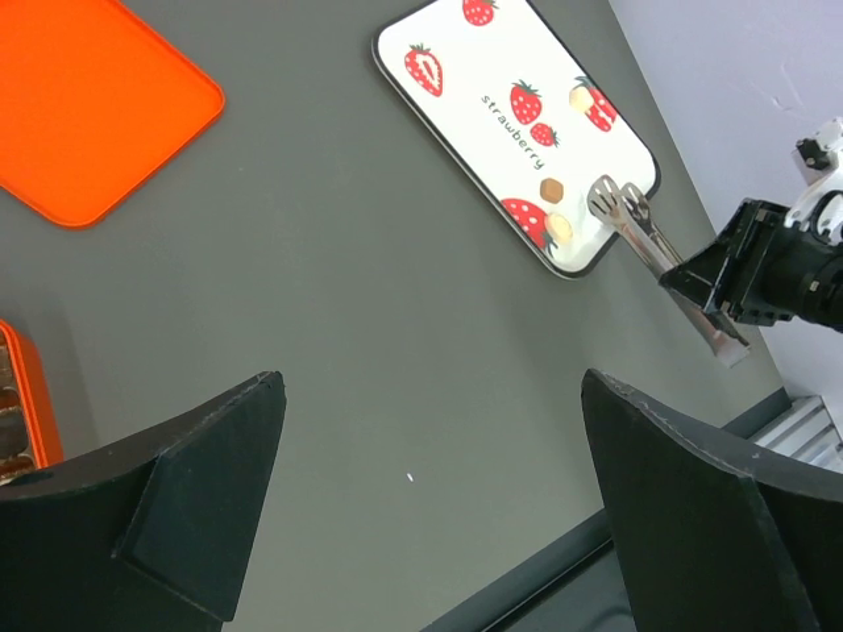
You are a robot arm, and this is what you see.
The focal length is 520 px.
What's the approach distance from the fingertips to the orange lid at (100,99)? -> Approximately 0.328 metres.
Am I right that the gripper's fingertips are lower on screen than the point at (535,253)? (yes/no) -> Yes.
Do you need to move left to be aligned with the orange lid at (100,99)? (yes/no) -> Yes.
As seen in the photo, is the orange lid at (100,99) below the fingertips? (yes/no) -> No.
